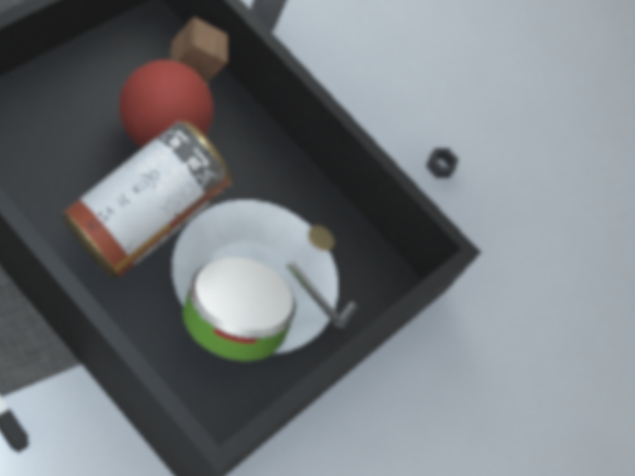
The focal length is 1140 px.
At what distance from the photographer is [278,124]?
1044mm

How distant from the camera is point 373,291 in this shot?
991 millimetres

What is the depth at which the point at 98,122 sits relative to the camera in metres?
0.99

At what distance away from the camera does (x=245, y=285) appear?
2.932 feet

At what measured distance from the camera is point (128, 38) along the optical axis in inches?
40.97

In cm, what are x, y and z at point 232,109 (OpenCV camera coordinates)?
(-7.7, -11.7, 103.8)

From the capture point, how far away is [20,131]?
3.151 ft

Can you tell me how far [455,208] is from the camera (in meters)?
1.06

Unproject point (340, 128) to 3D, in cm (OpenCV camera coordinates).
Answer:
(2.0, -9.4, 98.2)

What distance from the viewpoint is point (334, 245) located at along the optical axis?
1.00m

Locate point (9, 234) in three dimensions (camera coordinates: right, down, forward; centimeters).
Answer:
(-22.9, -0.2, 84.8)

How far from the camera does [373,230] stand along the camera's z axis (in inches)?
40.21
